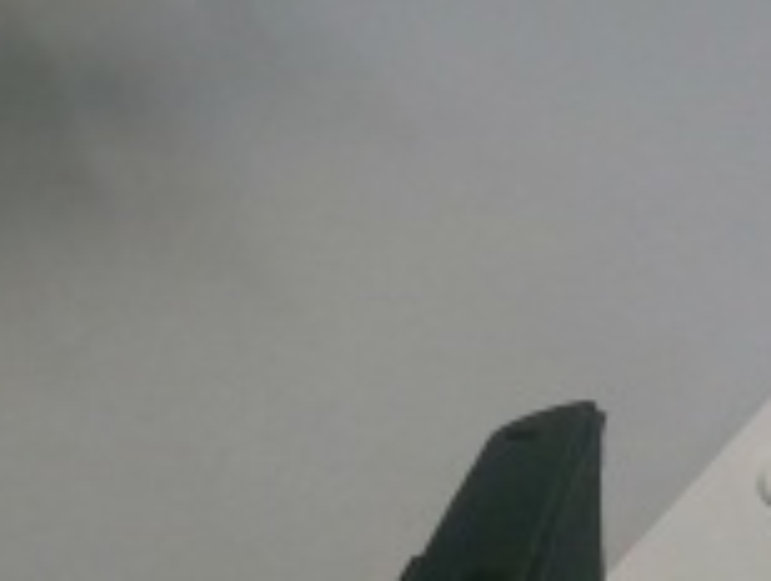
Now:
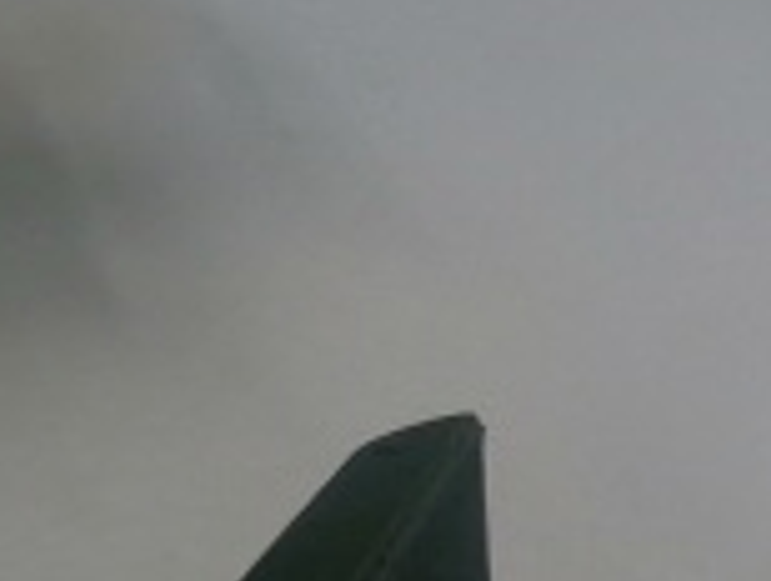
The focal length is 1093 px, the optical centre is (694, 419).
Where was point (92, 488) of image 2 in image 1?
[77, 361]
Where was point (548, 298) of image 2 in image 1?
[518, 183]
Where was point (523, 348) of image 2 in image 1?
[492, 228]
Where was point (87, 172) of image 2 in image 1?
[77, 84]
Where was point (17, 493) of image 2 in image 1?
[6, 367]
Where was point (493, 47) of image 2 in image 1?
out of view
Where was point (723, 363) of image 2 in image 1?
[687, 237]
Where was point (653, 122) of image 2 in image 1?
[626, 22]
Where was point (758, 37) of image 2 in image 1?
out of view
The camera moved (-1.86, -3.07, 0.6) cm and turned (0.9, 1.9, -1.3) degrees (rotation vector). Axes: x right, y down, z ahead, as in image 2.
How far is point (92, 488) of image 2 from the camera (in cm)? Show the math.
Match in image 1: (77, 361)
Lens distortion: small
Without the rotation = (77, 361) rotated by (-0.9, -1.9, 1.3) degrees = (30, 363)
Disparity in y = 363 - 488 = -125 px
Pixels from centre = 363 - 419 = -56 px
Depth = (focal length * move down - pixels from centre * move ahead) / disparity = (1093 * (-3.07) - (-56) * 0.6) / (-125) = (-3355.51 - (-33.6)) / (-125) = -3321.91 / (-125) = 26.6 cm
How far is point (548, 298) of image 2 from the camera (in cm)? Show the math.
Match in image 1: (518, 183)
Lens distortion: small
Without the rotation = (518, 183) rotated by (-0.9, -1.9, 1.3) degrees = (486, 195)
Disparity in y = 195 - 298 = -103 px
Pixels from centre = 195 - 419 = -224 px
Depth = (focal length * move down - pixels from centre * move ahead) / disparity = (1093 * (-3.07) - (-224) * 0.6) / (-103) = (-3355.51 - (-134.4)) / (-103) = -3221.11 / (-103) = 31.3 cm
